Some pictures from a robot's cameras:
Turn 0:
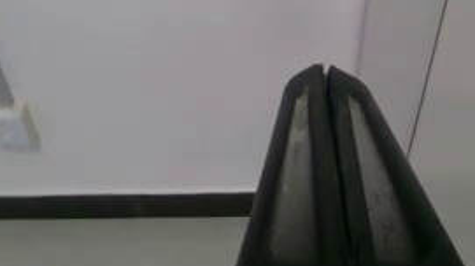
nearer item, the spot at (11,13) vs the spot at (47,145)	the spot at (11,13)
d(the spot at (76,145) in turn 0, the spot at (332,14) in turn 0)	46.1 cm
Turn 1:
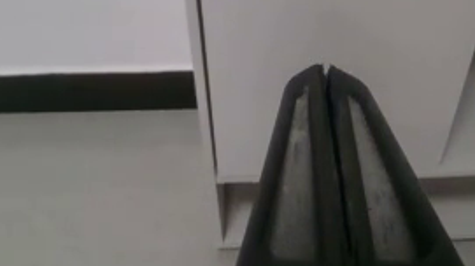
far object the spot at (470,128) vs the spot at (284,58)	the spot at (470,128)
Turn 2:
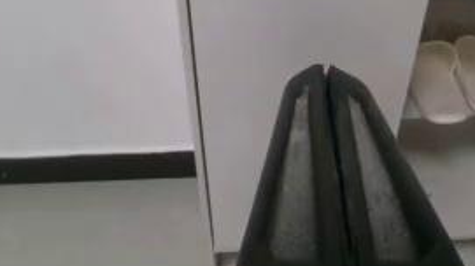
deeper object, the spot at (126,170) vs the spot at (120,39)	the spot at (126,170)
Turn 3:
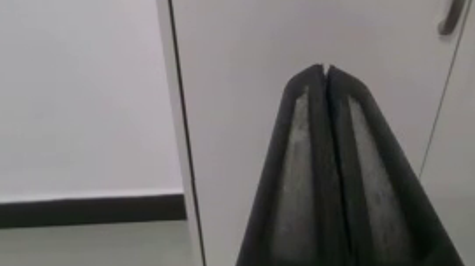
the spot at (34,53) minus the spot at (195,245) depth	14.0 cm
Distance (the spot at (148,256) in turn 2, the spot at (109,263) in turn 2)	6.1 cm
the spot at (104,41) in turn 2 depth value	84.4 cm
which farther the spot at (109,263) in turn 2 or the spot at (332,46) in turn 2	the spot at (109,263) in turn 2
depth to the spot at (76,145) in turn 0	93.6 cm
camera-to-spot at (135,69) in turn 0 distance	82.1 cm
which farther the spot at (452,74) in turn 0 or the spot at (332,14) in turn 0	the spot at (332,14) in turn 0
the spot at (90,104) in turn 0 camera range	87.0 cm
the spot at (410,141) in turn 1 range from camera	53.1 cm
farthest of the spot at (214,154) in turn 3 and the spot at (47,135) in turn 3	the spot at (47,135) in turn 3
